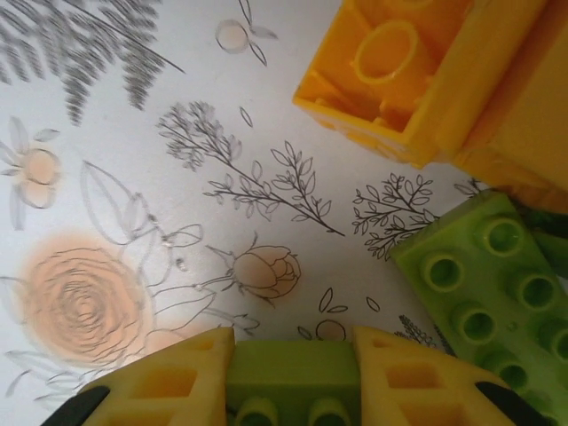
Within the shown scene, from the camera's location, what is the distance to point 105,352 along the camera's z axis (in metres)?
0.107

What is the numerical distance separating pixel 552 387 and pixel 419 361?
0.045 meters

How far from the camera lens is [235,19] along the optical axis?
0.092 meters

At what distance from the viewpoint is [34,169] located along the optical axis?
0.330ft

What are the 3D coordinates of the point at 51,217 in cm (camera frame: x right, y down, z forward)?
(-7.0, 0.2, 10.2)

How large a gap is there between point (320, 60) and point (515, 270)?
6.9 cm

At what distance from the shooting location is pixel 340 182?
0.314 ft

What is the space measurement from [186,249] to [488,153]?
0.079m

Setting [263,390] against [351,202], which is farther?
[351,202]

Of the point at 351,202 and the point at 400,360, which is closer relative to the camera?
the point at 400,360

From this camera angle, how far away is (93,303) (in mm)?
105

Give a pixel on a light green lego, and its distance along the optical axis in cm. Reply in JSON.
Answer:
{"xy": [293, 374], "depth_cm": 7.9}

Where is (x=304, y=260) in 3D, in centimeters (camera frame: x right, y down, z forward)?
(0.5, 1.4, 9.9)

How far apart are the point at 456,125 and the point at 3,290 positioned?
0.133 metres

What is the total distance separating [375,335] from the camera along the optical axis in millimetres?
83

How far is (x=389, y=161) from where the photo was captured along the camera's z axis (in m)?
0.094

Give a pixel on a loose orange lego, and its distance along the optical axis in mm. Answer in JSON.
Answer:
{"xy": [399, 72], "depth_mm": 64}

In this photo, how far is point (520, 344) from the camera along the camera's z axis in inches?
3.42
